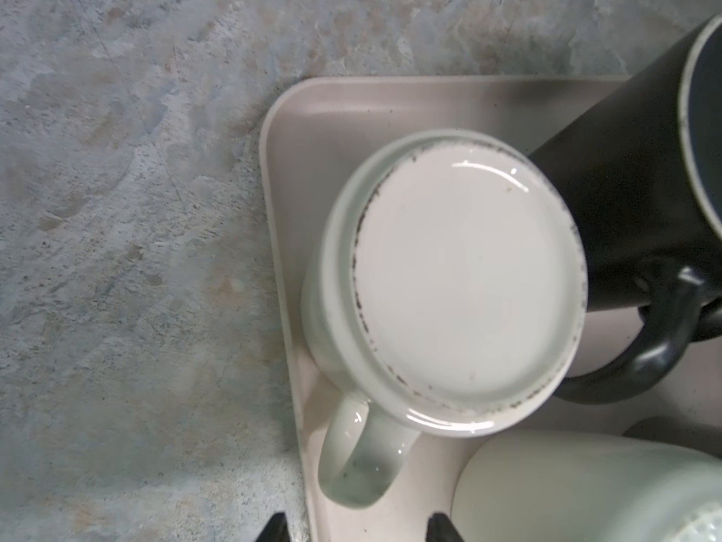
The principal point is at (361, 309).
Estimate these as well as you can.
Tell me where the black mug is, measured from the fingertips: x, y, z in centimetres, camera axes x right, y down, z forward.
(9.9, -8.8, 0.5)
